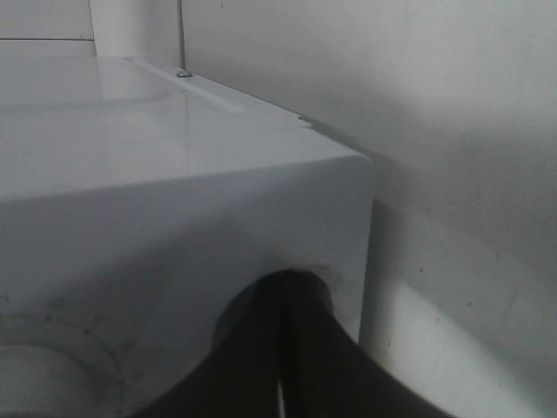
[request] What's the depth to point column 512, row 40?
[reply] 3.7 in
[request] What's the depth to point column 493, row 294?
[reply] 4.1 in
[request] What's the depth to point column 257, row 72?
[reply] 8.6 in
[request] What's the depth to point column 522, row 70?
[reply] 3.6 in
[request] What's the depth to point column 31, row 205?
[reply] 3.2 in
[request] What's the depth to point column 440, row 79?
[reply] 4.4 in
